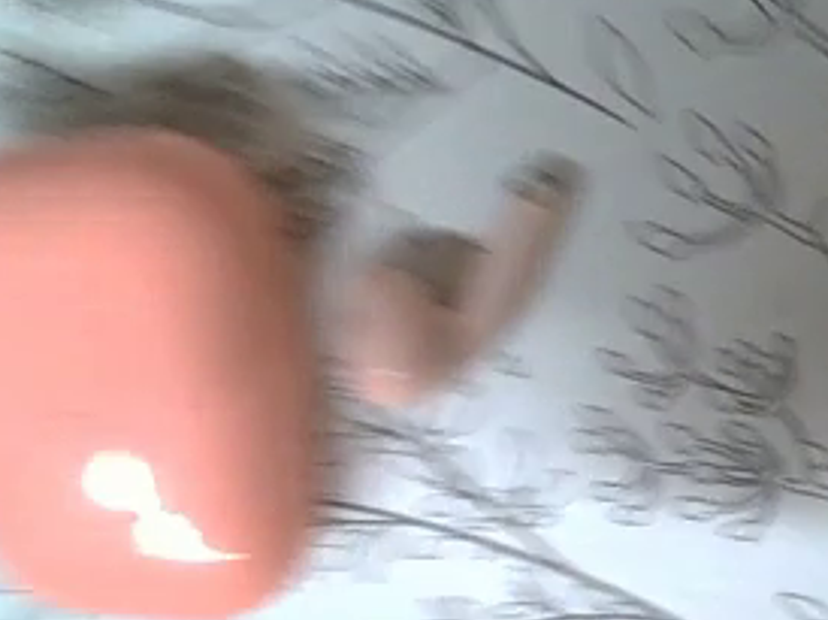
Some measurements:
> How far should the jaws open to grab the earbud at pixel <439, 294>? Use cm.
1.5 cm
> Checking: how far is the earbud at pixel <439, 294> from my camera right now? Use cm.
14.3 cm
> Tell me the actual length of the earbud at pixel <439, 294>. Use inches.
1.4 in
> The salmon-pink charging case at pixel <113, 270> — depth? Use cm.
12.8 cm
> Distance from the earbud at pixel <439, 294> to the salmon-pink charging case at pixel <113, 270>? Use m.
0.037 m
